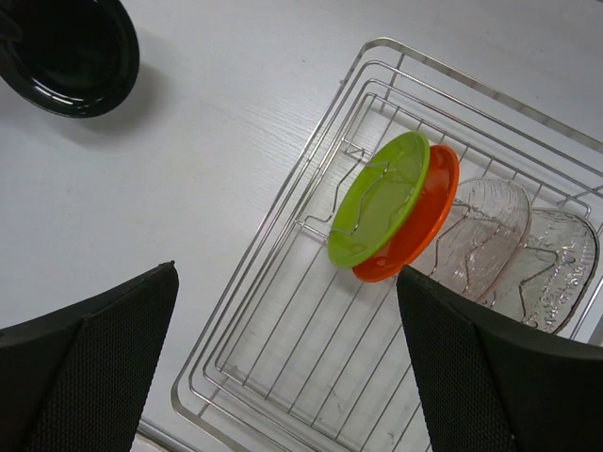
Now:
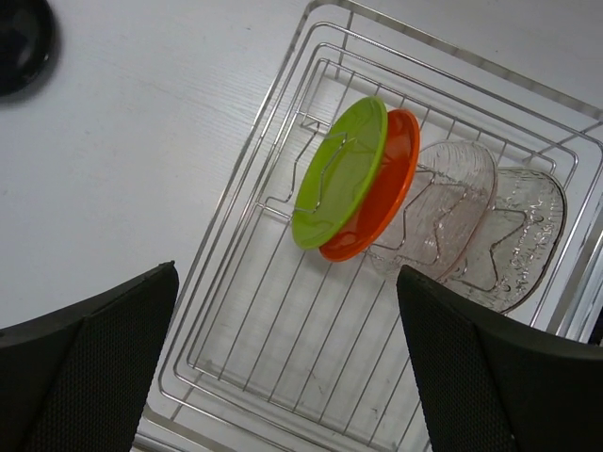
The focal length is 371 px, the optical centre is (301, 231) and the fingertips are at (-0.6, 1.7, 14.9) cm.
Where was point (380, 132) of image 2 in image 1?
[421, 165]
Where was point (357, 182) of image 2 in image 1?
[394, 209]
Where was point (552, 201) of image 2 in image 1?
[585, 244]
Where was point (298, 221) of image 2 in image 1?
[333, 242]
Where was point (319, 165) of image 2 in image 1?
[359, 190]
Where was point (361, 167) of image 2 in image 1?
[398, 195]
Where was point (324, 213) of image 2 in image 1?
[360, 236]
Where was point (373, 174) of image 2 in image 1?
[412, 203]
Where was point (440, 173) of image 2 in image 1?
[474, 208]
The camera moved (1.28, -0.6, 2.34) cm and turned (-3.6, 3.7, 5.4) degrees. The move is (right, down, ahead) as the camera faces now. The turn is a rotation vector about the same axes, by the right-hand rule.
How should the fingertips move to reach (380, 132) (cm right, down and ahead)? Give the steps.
Same point in image 1: (421, 165)
Lens distortion: small
Without the rotation = (421, 165) rotated by (3.6, -3.7, -5.4) degrees = (389, 132)
Disparity in x = 389 - 380 = 9 px, too small to triangulate
Depth ≈ 28.5 cm
Right of the camera = (x - centre x) × depth / focal length = (380 - 301) × 28.5 / 371 = 6.1 cm
Down from the camera = (y - centre y) × depth / focal length = (132 - 231) × 28.5 / 371 = -7.6 cm
Offset = (right, down, depth) - fingertips = (6.1, -7.6, 28.5) - (-0.6, 1.7, 14.9) = (6.7, -9.3, 13.6) cm
Between the fingers? no
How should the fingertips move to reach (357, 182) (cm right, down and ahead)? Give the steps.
Same point in image 1: (394, 209)
Lens distortion: small
Without the rotation = (394, 209) rotated by (3.6, -3.7, -5.4) degrees = (366, 178)
Disparity in x = 366 - 357 = 9 px, too small to triangulate
Depth ≈ 29.2 cm
Right of the camera = (x - centre x) × depth / focal length = (357 - 301) × 29.2 / 371 = 4.4 cm
Down from the camera = (y - centre y) × depth / focal length = (182 - 231) × 29.2 / 371 = -3.9 cm
Offset = (right, down, depth) - fingertips = (4.4, -3.9, 29.2) - (-0.6, 1.7, 14.9) = (5.0, -5.6, 14.3) cm
Between the fingers? no
